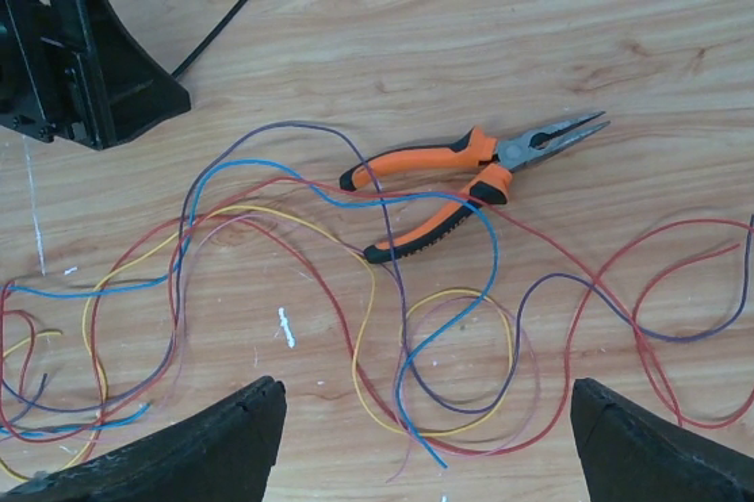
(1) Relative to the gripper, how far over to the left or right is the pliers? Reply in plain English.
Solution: Compared with the fingertips, the pliers sits off to the side by 3.4 centimetres right.
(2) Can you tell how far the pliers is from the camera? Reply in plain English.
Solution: From the lens, the pliers is about 30.3 centimetres away.
